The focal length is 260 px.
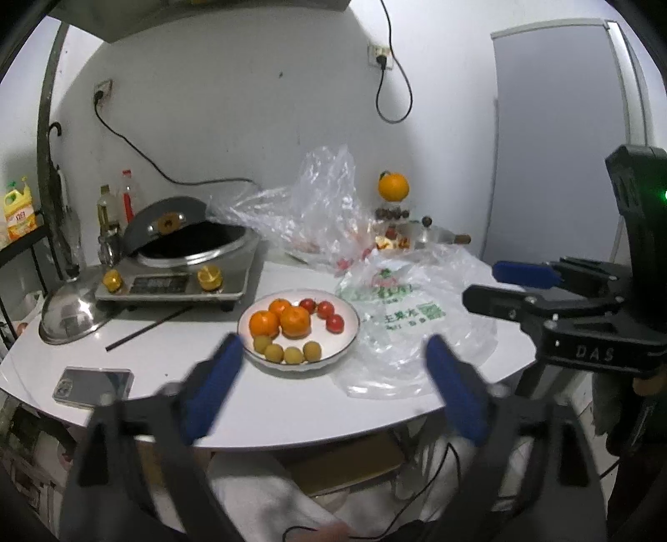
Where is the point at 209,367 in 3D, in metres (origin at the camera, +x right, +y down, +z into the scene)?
(-0.050, 0.040, 0.091)

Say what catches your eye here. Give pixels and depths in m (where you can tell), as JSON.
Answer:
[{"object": "black stick", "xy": [146, 329], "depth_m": 0.359}, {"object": "steel lid", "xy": [71, 308]}, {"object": "phone", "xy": [94, 385]}, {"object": "stand", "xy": [393, 187], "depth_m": 0.721}, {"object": "wok", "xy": [198, 242], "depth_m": 0.472}, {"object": "white plate", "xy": [349, 337], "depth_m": 0.353}]

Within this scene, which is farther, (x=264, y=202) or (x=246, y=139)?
(x=246, y=139)

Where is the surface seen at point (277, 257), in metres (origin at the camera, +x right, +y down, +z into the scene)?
(-0.142, -0.032, 0.656)

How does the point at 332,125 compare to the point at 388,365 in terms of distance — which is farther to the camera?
the point at 332,125

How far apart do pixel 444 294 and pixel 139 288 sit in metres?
0.578

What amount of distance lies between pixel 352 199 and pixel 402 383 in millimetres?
428

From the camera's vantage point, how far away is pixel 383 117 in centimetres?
72.4

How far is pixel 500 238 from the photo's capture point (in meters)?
0.725

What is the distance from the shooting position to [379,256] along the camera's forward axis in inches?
19.07

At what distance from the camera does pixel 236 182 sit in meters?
0.737

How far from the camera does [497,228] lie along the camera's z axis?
0.727 metres

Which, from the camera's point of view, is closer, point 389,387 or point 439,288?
point 389,387

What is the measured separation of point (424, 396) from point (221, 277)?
33.9 cm

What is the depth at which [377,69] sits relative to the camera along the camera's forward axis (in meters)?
0.663

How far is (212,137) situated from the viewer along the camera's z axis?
660 millimetres

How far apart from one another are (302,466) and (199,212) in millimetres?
609

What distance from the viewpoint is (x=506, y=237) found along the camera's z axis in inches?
27.38
